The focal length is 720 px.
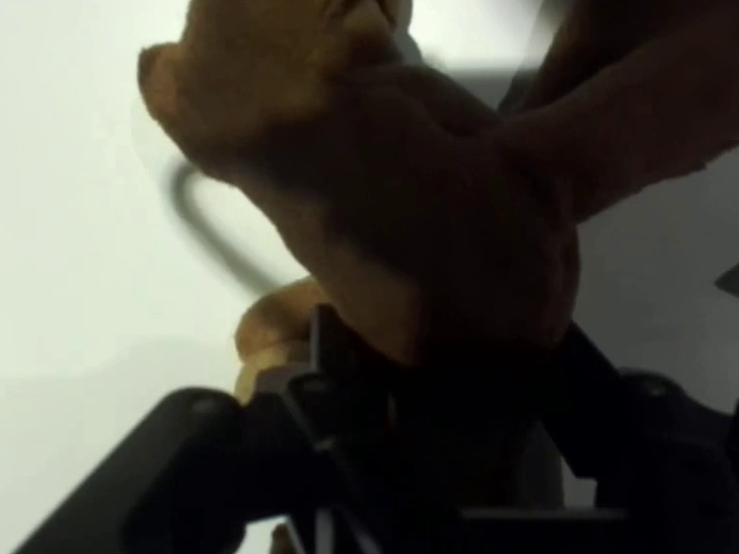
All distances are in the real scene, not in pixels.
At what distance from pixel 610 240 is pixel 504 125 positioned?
0.220ft

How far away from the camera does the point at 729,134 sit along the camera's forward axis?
13.7cm

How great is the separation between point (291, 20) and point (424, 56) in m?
0.056

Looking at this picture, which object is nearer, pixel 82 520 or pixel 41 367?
pixel 82 520

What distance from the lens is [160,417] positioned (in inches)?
4.47

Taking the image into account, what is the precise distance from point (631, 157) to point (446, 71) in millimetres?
64

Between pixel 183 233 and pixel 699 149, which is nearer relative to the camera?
pixel 699 149

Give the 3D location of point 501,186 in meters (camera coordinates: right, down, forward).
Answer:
(0.024, -0.016, 0.133)

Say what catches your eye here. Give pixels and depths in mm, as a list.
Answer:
- brown plush animal (423,217): 135 mm

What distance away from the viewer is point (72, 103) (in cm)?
19.2

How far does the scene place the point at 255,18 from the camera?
13.5 centimetres

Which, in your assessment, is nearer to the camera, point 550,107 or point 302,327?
point 550,107

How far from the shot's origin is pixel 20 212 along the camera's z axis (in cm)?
20.1

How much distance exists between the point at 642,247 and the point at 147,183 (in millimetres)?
132

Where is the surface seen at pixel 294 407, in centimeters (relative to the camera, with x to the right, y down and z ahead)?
(-1.3, 2.2, 12.0)

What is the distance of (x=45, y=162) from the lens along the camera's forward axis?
7.76 inches

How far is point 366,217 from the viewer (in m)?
0.138

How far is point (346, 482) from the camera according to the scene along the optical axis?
9.4cm
